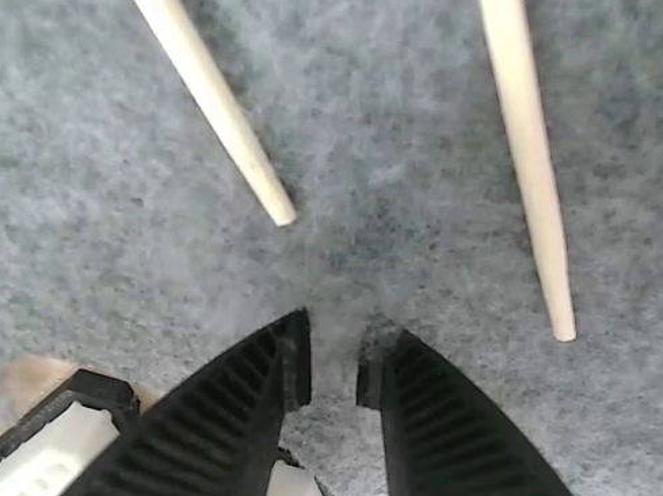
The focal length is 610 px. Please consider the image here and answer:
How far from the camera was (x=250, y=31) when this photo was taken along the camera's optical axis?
3.91 inches

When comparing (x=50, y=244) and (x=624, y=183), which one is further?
(x=50, y=244)

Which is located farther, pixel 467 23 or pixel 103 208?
pixel 103 208

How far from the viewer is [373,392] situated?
124 millimetres

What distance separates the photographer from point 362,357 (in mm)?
129

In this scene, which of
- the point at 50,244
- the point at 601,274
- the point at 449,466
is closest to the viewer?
the point at 449,466

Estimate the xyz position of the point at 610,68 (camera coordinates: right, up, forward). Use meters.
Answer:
(0.043, 0.028, 0.093)

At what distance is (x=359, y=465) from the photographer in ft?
0.52

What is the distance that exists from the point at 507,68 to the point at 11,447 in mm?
176

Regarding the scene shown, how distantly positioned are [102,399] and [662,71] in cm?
14.9

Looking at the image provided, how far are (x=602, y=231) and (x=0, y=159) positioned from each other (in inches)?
4.64

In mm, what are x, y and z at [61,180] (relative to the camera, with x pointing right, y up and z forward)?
(-55, 14, 126)

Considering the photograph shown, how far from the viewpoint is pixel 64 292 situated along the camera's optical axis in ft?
0.48

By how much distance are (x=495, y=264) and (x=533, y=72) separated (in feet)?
0.13

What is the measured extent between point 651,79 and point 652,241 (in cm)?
3.2

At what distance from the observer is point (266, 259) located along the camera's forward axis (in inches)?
5.07

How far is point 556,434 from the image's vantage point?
14.6cm

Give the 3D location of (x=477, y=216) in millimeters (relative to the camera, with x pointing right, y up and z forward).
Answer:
(27, 6, 113)

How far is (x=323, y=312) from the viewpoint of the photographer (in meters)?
0.14

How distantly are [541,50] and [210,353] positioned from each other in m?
0.10

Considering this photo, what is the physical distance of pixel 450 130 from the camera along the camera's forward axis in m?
0.10

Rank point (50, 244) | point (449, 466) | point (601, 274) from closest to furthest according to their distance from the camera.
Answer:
point (449, 466)
point (601, 274)
point (50, 244)
